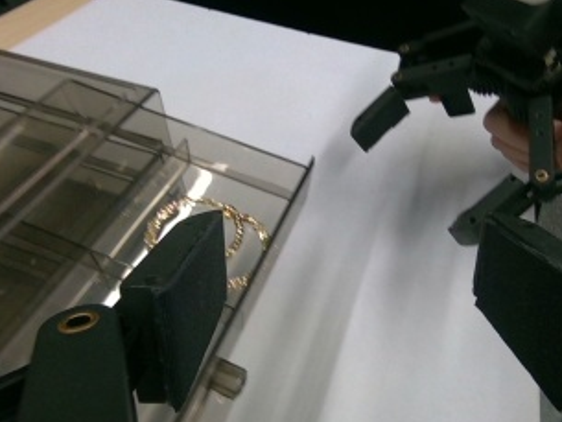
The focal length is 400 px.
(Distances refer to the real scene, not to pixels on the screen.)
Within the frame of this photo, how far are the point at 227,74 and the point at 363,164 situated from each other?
16.8cm

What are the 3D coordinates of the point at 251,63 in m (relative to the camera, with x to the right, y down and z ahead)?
(-0.029, -0.148, 0.406)

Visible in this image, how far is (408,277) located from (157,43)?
346mm

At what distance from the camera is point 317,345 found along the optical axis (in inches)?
9.02

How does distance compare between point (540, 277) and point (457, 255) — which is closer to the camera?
point (540, 277)

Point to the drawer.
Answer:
(231, 207)

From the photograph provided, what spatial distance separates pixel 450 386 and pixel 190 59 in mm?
365

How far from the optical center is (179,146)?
0.21 m

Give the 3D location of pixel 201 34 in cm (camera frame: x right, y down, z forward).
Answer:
(-8.4, -19.0, 43.8)

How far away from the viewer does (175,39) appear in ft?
1.41

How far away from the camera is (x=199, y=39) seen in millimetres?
431

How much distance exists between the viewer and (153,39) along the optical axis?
428mm

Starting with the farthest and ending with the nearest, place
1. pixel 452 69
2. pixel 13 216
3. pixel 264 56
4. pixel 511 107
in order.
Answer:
pixel 264 56
pixel 452 69
pixel 511 107
pixel 13 216

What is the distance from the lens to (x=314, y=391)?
0.700 feet

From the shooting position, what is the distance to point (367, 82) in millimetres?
390

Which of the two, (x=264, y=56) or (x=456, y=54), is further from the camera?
(x=264, y=56)

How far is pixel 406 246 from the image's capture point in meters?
0.27
